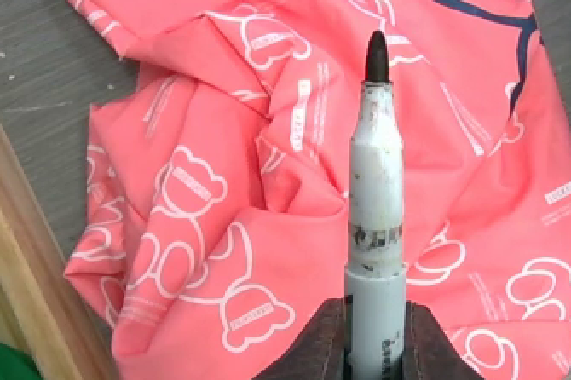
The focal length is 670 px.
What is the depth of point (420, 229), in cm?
32.0
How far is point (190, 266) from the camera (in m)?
0.292
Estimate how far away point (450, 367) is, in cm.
10.2
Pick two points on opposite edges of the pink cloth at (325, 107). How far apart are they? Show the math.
Actual span ≈ 25.0 cm
Edges: (89, 153), (549, 65)
Span in the image = √((549 - 89)² + (153 - 65)²) = 468 px
